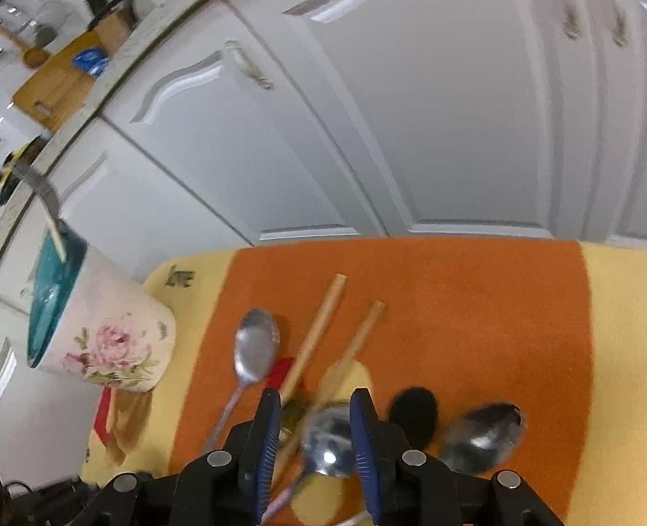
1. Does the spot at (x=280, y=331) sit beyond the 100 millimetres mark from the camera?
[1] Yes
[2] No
1
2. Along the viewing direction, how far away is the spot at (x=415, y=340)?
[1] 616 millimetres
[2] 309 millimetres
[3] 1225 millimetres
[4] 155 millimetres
4
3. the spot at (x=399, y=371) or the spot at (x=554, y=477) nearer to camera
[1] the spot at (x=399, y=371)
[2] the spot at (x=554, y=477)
2
